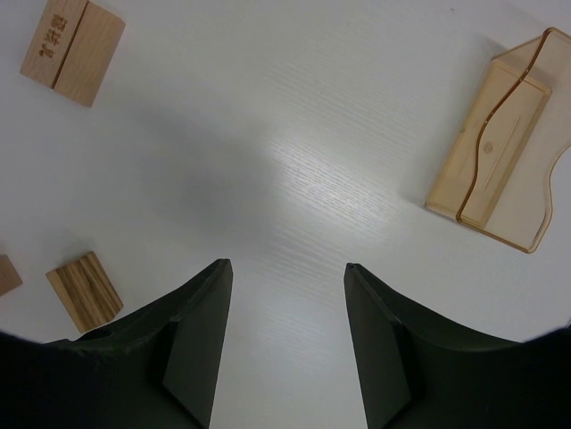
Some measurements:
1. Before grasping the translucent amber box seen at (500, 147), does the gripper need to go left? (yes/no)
no
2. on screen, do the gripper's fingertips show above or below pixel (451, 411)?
above
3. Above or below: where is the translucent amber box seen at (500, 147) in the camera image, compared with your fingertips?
above
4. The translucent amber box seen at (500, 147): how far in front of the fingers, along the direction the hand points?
191 mm
